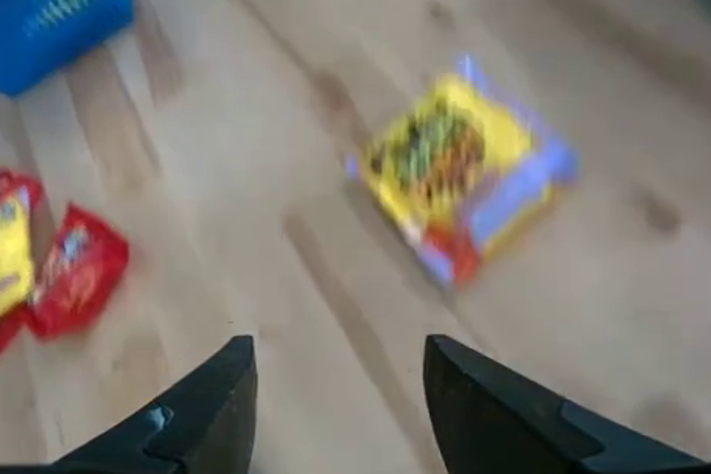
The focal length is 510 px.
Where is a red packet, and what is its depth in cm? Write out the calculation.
Pixel: (84, 266)
Edge pixels: (52, 338), (103, 221)
Apparent size = √((103 - 52)² + (338 - 221)²) = 128 px
Actual size ≈ 7.3 cm
Depth = focal length · actual size / apparent size = 510 · 7.3 / 128 = 29.1 cm
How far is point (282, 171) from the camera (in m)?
0.268
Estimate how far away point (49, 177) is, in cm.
35.1
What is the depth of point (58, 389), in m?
0.288
